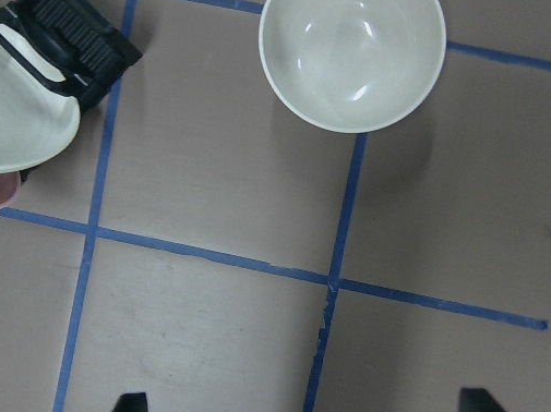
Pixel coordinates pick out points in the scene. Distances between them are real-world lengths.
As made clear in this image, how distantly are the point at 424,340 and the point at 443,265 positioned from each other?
2.94 inches

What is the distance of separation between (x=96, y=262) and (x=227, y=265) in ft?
0.423

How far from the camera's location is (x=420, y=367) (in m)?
0.488

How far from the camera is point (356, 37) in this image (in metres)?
0.473

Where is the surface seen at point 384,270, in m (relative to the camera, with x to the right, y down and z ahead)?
(0.105, 0.062, 0.488)

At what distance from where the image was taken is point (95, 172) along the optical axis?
1.604 ft

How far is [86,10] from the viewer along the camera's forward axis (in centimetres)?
41.6

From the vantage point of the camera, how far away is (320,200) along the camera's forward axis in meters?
0.487

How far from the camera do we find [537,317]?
485 millimetres

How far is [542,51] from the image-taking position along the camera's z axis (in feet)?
1.587

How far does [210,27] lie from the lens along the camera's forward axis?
0.486m

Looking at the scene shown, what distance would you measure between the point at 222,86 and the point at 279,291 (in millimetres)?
205

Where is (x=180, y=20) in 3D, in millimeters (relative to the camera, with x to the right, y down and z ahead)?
(-91, -178, 486)

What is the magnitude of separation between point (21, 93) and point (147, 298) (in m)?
0.224

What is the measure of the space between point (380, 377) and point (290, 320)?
10.2 centimetres

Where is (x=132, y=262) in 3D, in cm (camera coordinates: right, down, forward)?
(-14.0, 5.5, 49.0)

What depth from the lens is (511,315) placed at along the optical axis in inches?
19.12

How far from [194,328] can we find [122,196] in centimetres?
14.7
